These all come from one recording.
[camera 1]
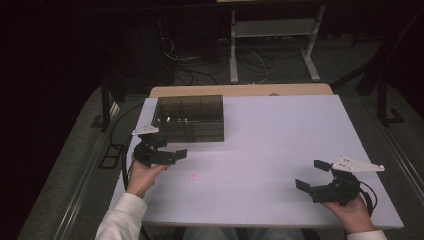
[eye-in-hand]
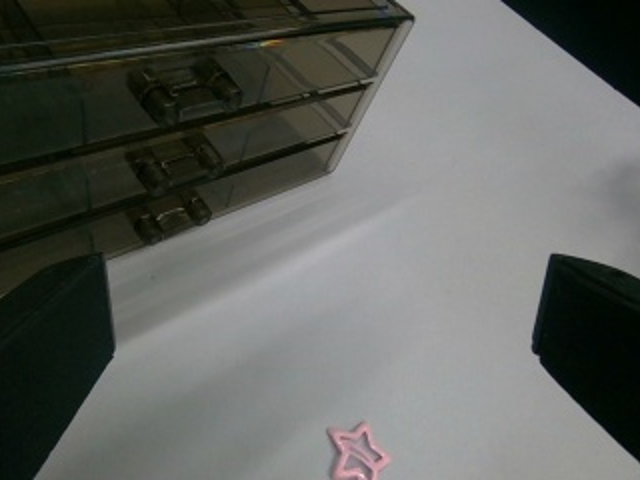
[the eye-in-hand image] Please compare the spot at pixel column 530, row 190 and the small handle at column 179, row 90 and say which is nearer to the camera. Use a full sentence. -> Of the spot at pixel column 530, row 190 and the small handle at column 179, row 90, the lower depth value goes to the small handle at column 179, row 90.
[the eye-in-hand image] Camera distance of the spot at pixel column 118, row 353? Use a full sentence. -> The spot at pixel column 118, row 353 has a depth from the camera of 6.8 inches.
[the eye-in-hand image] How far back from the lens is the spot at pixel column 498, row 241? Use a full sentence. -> The range from the camera to the spot at pixel column 498, row 241 is 12.0 inches.
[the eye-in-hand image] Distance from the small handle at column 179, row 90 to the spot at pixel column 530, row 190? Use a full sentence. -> A straight line from the spot at pixel column 530, row 190 to the small handle at column 179, row 90 would be 11.8 inches long.
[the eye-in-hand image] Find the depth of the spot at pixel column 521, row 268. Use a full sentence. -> The depth of the spot at pixel column 521, row 268 is 11.7 inches.
